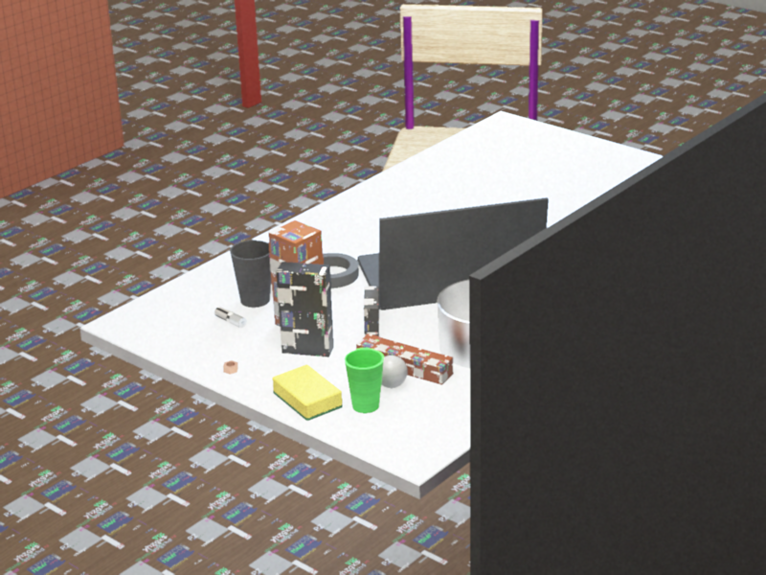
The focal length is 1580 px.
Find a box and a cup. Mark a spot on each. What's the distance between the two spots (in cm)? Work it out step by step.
Box: at (305, 309), depth ≈ 280.0 cm
Cup: at (252, 272), depth ≈ 296.4 cm
Difference across the image ≈ 12.8 cm
Depth difference = 296.4 − 280.0 = 16.4 cm
Straight-line distance = √(difference across the image² + depth difference²) = √(12.8² + 16.4²) = 20.8 cm
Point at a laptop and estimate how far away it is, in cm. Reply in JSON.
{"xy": [445, 247], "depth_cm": 293.3}
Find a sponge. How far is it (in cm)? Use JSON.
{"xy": [307, 392], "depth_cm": 267.4}
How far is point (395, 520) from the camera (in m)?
3.872
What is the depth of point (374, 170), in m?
5.723
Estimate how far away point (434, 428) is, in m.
2.627
